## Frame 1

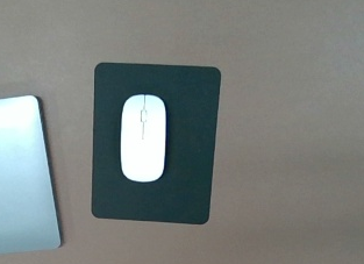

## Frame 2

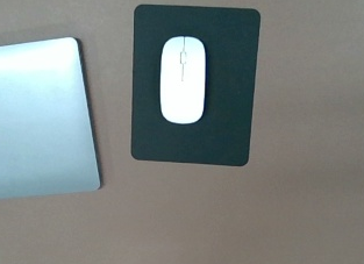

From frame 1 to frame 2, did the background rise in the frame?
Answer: yes
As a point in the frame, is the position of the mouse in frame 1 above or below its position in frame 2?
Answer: below
